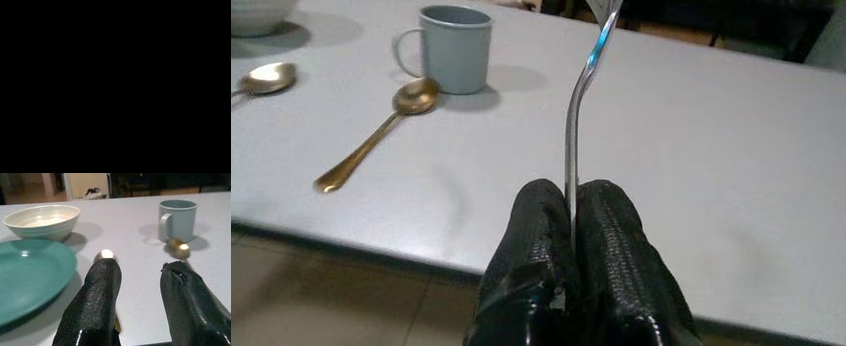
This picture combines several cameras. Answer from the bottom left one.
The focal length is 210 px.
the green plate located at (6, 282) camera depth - 12.7 inches
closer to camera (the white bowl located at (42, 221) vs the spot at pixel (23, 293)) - The spot at pixel (23, 293)
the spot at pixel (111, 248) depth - 16.6 inches
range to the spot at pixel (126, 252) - 15.9 inches
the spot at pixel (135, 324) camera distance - 9.8 inches
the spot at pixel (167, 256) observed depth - 15.1 inches
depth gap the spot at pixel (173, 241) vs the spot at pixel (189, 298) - 13.2 inches
